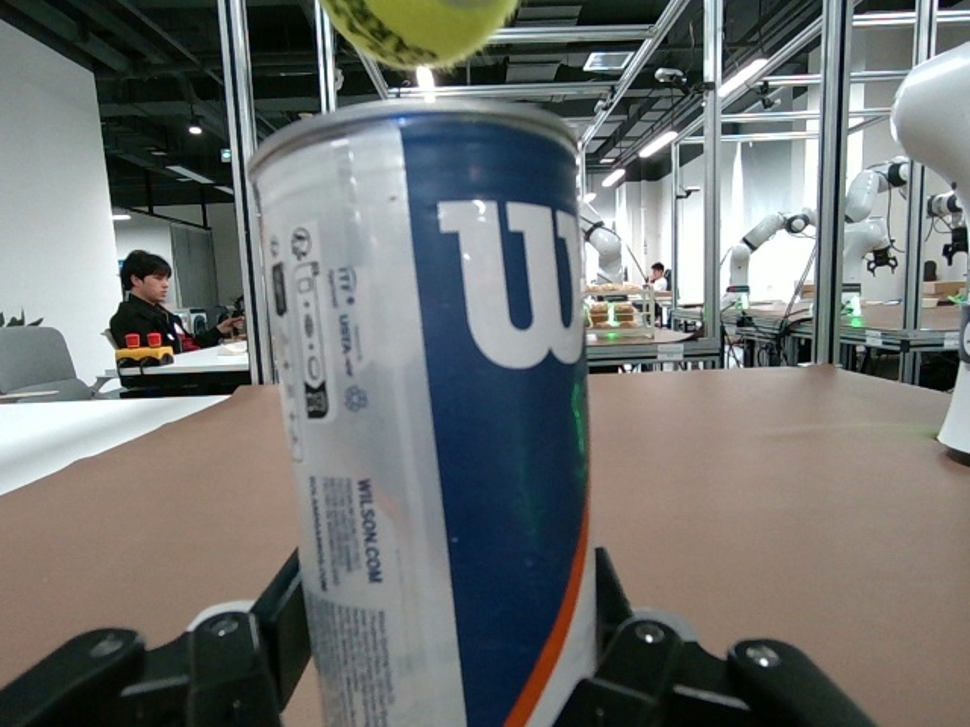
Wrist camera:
Reaching the ball @ (420, 23) means the fingers travel 0.8cm to the left, 15.6cm up and 0.8cm forward.
